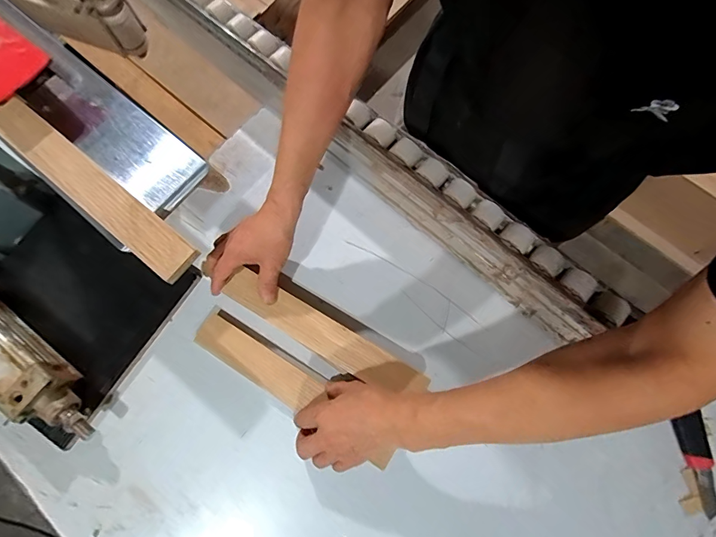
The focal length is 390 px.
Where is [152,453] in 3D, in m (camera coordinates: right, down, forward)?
(-0.265, 0.239, 0.509)

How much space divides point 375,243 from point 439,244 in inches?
3.66

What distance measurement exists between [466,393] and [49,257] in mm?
607

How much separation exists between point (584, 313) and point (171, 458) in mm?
531

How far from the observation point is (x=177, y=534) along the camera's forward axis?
1.572ft

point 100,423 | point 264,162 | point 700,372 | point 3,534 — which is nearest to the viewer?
point 700,372

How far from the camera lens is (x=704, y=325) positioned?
0.26 m

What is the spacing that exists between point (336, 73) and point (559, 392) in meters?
0.36

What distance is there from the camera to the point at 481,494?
1.690 ft

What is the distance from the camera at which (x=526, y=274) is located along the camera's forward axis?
46.0 cm

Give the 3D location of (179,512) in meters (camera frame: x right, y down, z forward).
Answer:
(-0.219, 0.300, 0.486)

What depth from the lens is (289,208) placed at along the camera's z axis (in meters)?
0.46

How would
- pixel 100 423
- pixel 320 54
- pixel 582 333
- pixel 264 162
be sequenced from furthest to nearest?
pixel 264 162
pixel 100 423
pixel 582 333
pixel 320 54

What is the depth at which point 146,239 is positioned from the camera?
0.43 m

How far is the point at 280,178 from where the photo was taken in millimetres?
450

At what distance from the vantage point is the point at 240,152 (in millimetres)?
613

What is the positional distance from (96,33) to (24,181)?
0.47 meters

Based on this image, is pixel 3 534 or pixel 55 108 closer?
pixel 55 108

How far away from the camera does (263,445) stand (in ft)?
1.70

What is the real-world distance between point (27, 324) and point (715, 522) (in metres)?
0.92

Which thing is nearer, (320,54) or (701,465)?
(320,54)

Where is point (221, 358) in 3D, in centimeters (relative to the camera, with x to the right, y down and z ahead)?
(-18.1, 11.9, 52.4)

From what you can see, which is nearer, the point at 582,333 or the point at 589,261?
the point at 582,333
